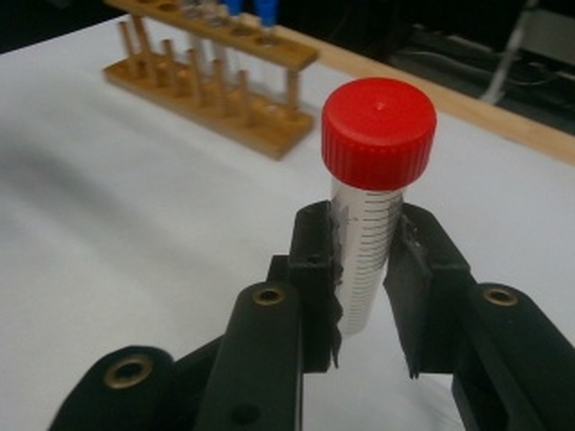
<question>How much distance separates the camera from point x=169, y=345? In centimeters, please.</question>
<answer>approx. 25 centimeters</answer>
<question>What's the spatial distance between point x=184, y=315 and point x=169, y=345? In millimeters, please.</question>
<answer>approx. 22 millimeters</answer>
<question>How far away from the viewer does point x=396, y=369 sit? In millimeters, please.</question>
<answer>approx. 240 millimeters</answer>
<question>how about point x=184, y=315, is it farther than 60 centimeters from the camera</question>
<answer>no</answer>
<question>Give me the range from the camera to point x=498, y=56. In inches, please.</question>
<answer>approx. 76 inches</answer>
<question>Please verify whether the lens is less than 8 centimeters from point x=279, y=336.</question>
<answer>yes</answer>
